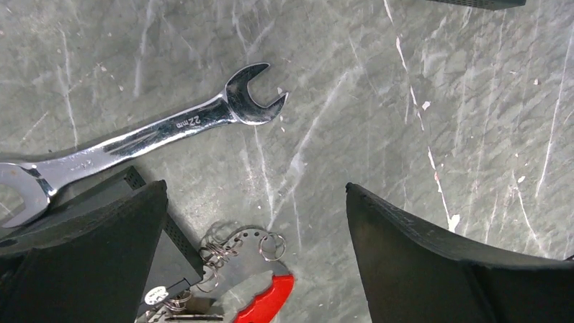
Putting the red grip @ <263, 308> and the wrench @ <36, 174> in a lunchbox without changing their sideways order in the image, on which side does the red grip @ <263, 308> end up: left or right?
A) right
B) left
A)
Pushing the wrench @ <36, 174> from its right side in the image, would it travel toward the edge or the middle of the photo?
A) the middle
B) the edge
B)
